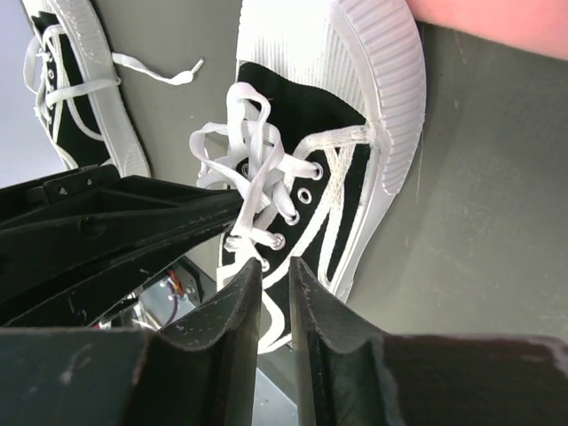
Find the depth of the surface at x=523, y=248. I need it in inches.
6.3
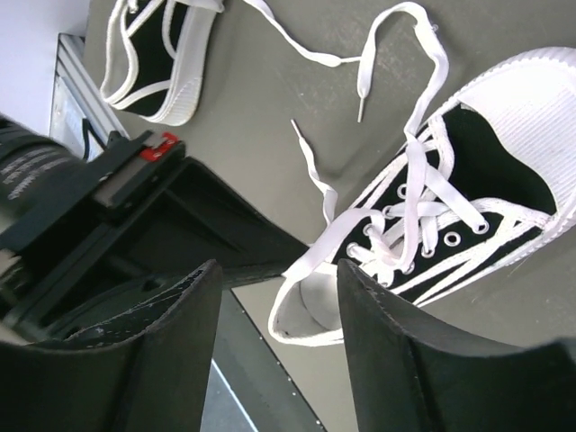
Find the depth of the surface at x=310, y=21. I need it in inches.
10.9
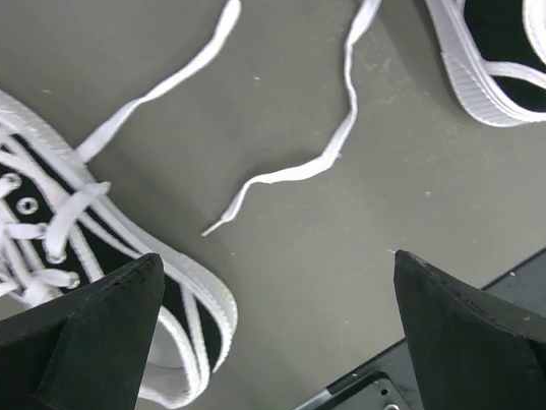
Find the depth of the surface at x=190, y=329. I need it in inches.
8.8
